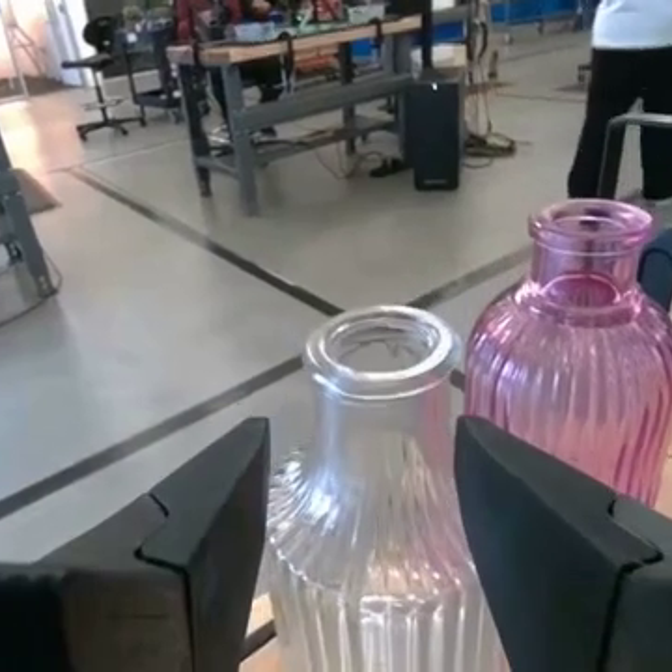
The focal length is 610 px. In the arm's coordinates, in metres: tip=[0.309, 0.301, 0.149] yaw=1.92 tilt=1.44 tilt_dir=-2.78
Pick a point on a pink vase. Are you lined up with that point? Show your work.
Pink vase: at (577, 355)
Going straight down, the gripper lands at: (371, 446)
Offset right in the image ≈ 0.059 m
Offset up in the image ≈ 0.053 m
Image right, in the arm's axes = (cos(yaw), sin(yaw)) = (cos(1.92), sin(1.92)) = (-0.342, 0.940)
Image up, in the arm's axes = (-sin(yaw), cos(yaw)) = (-0.940, -0.342)
Move = offset right * image right + offset up * image up = 0.059 * (-0.342, 0.940) + 0.053 * (-0.940, -0.342) = (-0.070, 0.037) m
Target = tip + move = (0.309, 0.301) + (-0.070, 0.037) = (0.239, 0.338) m
Length of the move = sqrt((-0.070)^2 + 0.037^2) = 0.079 m
Lined up (within 0.02 m)? 0.079 >= 0.02, so no
